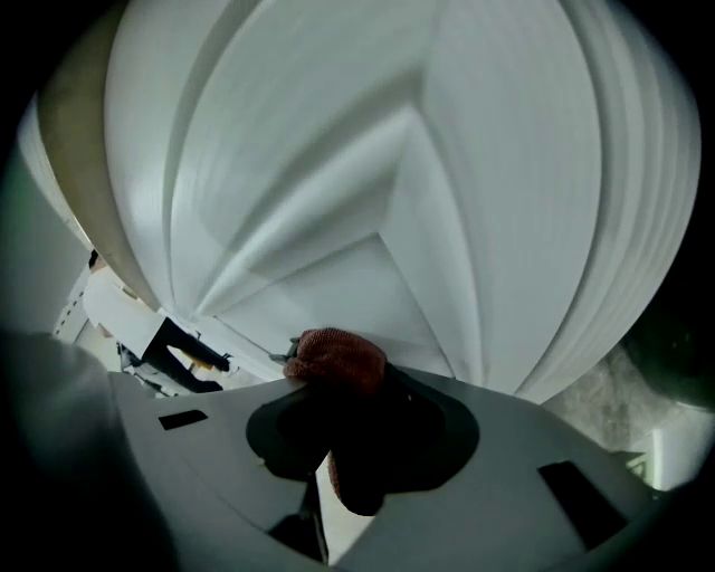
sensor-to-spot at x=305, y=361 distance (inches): 2.9
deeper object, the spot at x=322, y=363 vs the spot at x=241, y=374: spot at x=241, y=374
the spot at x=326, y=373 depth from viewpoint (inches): 2.8
